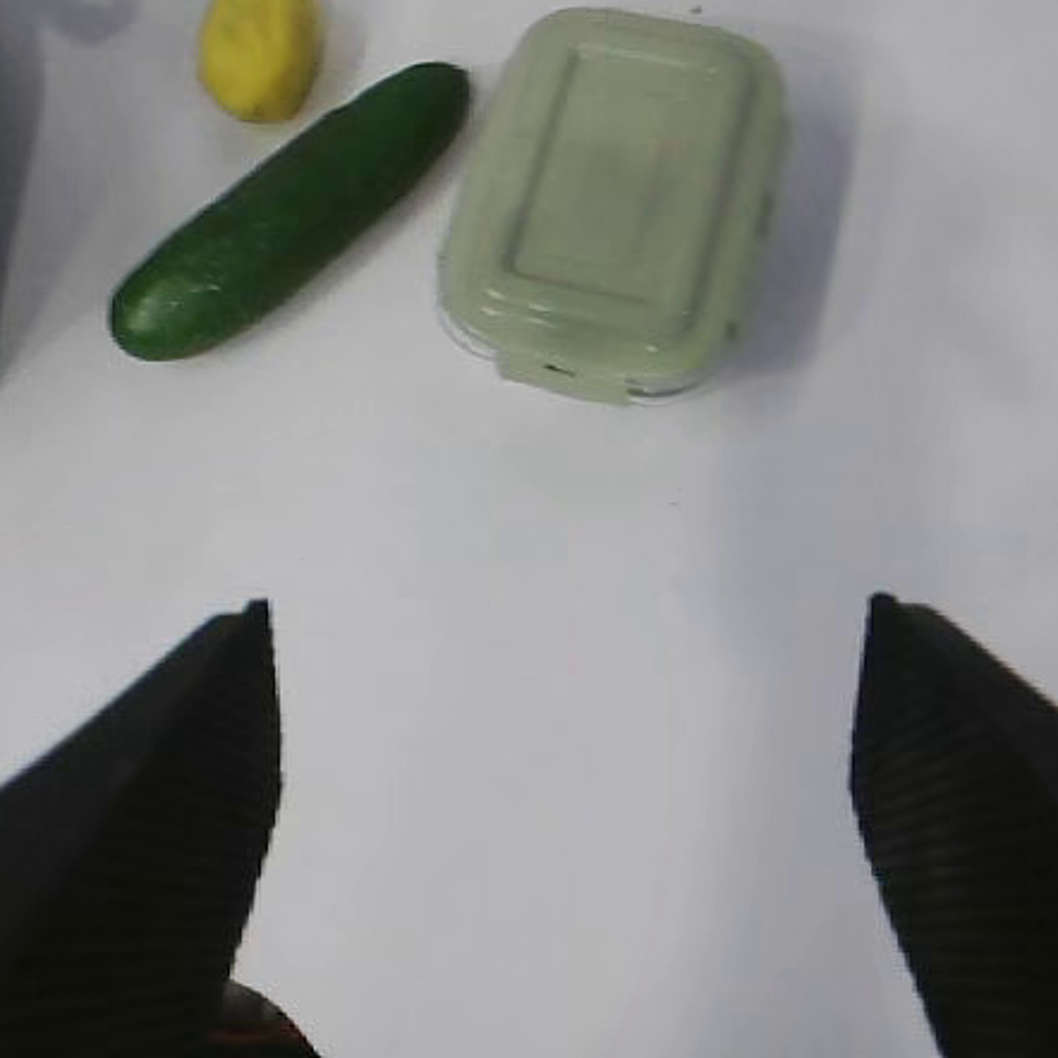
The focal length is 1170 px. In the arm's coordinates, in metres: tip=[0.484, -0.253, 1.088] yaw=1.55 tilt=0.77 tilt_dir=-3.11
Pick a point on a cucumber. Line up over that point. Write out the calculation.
Cucumber: at (293, 214)
Where the gripper would land: (590, 805)
Error right in the image ~ -0.106 m
Error up in the image ~ 0.210 m
Image right, in the arm's axes = (cos(yaw), sin(yaw)) = (cos(1.55), sin(1.55)) = (0.021, 1.000)
Image up, in the arm's axes = (-sin(yaw), cos(yaw)) = (-1.000, 0.021)
Move = error right * image right + error up * image up = -0.106 * (0.021, 1.000) + 0.210 * (-1.000, 0.021) = (-0.212, -0.102) m
Goal = tip + move = (0.484, -0.253) + (-0.212, -0.102) = (0.272, -0.355) m
Distance to move = sqrt((-0.212)**2 + (-0.102)**2) = 0.235 m
Lined up before moving (within 0.02 m)? 0.235 >= 0.02, so no
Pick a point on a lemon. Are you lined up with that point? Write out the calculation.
Lemon: at (262, 29)
Where the gripper would land: (590, 805)
Error right in the image ~ -0.124 m
Error up in the image ~ 0.291 m
Image right, in the arm's axes = (cos(yaw), sin(yaw)) = (cos(1.55), sin(1.55)) = (0.021, 1.000)
Image up, in the arm's axes = (-sin(yaw), cos(yaw)) = (-1.000, 0.021)
Move = error right * image right + error up * image up = -0.124 * (0.021, 1.000) + 0.291 * (-1.000, 0.021) = (-0.294, -0.118) m
Goal = tip + move = (0.484, -0.253) + (-0.294, -0.118) = (0.190, -0.371) m
Distance to move = sqrt((-0.294)**2 + (-0.118)**2) = 0.317 m
Lined up (within 0.02 m)? 0.317 >= 0.02, so no
